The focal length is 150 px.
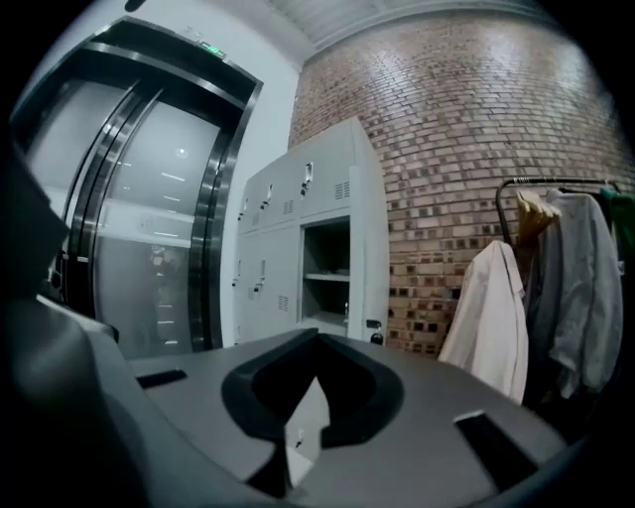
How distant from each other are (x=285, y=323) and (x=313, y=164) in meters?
0.743

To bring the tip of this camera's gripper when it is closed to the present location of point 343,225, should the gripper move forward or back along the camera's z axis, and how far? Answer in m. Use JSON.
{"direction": "forward", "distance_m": 0.491}

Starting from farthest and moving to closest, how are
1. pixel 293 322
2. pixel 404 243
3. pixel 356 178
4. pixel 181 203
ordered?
pixel 181 203, pixel 404 243, pixel 293 322, pixel 356 178

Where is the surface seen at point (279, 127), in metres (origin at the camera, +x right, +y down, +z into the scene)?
(-0.447, -1.474, 1.444)

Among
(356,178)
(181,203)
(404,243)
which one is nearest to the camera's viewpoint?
(356,178)

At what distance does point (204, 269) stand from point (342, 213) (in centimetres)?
102.5

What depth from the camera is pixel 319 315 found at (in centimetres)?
72.3

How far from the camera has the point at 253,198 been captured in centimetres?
93.0

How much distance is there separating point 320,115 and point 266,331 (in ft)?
6.657

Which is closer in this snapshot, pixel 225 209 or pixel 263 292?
pixel 263 292

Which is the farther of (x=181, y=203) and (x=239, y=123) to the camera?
(x=239, y=123)

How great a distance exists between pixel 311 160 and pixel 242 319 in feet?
3.303

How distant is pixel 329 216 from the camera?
0.548 metres

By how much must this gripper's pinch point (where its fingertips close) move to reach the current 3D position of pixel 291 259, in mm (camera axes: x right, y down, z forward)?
(-106, -20, 538)

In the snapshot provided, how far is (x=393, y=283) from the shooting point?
0.771 meters

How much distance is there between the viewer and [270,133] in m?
1.328

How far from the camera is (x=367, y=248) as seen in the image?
47.4cm

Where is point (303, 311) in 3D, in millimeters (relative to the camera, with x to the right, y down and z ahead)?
(-63, 266, 643)

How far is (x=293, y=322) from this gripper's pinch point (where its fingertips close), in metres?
0.558

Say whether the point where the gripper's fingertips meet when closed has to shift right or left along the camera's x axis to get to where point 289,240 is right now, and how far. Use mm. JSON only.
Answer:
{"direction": "left", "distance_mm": 119}

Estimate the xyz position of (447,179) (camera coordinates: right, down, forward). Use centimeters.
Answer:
(72.9, -40.6, 62.6)

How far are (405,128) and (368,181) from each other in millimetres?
739

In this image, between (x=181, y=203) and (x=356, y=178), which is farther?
(x=181, y=203)

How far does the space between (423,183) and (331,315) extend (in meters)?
0.899

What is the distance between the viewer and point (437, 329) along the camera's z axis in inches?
23.43

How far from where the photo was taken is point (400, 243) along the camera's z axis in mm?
773

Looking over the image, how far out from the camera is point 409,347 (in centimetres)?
66.3
